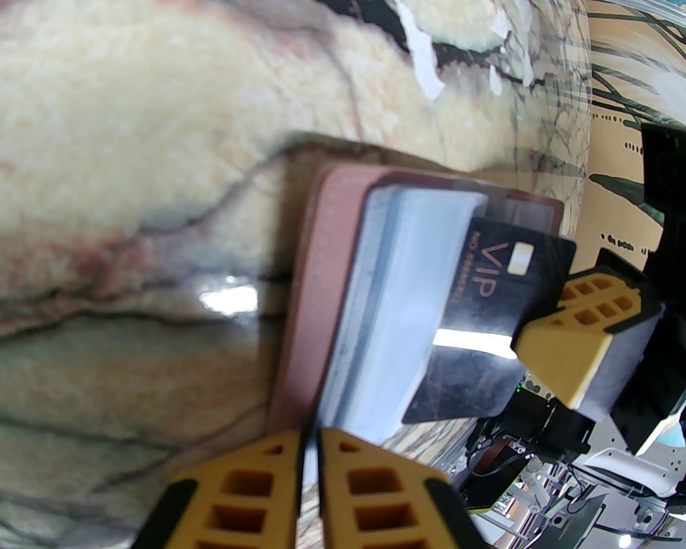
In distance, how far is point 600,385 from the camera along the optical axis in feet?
0.316

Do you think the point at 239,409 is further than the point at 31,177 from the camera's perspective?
Yes

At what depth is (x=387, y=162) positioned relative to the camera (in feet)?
0.271

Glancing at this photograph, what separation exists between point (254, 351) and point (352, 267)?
2.7 centimetres

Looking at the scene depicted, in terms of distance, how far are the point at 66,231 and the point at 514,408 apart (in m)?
0.482

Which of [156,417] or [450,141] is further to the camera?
[450,141]

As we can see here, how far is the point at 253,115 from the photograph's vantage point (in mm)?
56

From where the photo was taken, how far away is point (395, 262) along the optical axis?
0.080 m

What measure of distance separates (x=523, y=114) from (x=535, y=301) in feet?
0.322

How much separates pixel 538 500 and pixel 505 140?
1467 millimetres

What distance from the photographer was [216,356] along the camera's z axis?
0.220ft

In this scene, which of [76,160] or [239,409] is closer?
[76,160]

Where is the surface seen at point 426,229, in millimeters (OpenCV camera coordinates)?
(28, -8, 84)

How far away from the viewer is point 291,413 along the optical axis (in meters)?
0.082

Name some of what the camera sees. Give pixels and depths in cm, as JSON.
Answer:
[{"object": "cover", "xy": [305, 301], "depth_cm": 7.1}]

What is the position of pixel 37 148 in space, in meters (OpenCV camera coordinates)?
(-0.036, -0.015, 0.034)

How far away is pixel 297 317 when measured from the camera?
7.2 cm

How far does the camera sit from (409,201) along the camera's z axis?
75mm
